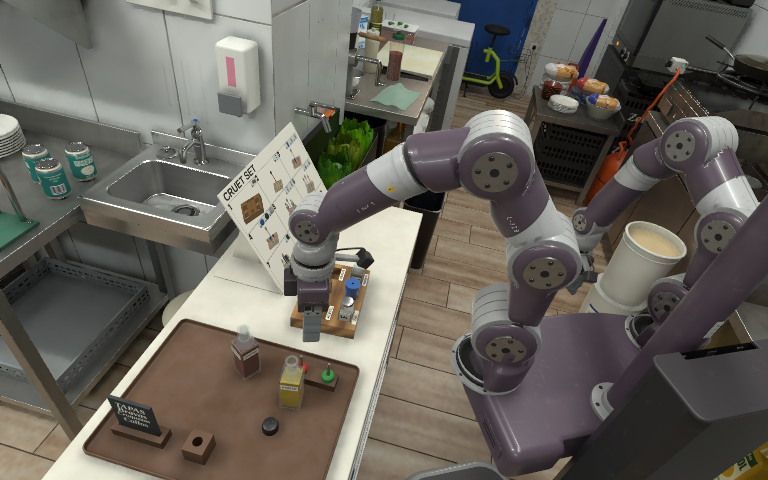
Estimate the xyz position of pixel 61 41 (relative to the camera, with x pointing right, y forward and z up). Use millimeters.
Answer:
(-1000, 1373, 615)

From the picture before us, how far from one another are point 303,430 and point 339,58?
5.003ft

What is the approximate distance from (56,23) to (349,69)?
1.18 m

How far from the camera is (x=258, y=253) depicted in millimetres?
1072

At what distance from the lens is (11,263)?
1.16 metres

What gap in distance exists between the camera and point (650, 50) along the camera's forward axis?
319.2 centimetres

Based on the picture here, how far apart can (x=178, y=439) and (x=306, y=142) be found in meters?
1.11

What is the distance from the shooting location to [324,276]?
0.69 meters

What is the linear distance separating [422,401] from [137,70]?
1.64 metres

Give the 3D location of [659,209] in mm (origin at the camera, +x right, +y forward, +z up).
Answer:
(1417, 2278, 157)

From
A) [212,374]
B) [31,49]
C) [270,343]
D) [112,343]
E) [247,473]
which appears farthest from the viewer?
[112,343]

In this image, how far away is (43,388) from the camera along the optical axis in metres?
1.39

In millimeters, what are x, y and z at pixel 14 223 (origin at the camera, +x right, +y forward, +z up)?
(-1014, 1216, 45)

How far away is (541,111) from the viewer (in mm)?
3049

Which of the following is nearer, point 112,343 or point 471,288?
point 112,343

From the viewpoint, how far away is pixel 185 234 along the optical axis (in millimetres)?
1240

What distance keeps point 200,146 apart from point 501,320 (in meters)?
1.15

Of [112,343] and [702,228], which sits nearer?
[702,228]

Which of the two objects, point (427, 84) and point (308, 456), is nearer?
point (308, 456)

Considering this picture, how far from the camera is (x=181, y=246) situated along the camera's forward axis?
127.8 cm

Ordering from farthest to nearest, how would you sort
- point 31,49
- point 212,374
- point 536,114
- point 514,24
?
point 514,24, point 536,114, point 31,49, point 212,374

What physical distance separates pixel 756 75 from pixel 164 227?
2.77 metres

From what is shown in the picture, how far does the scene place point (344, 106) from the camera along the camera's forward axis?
2.15m
